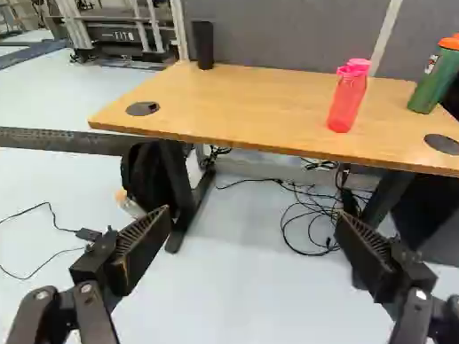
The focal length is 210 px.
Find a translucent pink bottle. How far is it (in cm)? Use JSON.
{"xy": [349, 97], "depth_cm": 49.5}
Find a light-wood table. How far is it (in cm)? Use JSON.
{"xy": [244, 105], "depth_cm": 66.1}
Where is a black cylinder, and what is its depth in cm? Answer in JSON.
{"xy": [202, 44], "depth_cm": 82.6}
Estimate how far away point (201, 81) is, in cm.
80.3
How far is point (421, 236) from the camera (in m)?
0.96
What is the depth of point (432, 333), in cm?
10.3
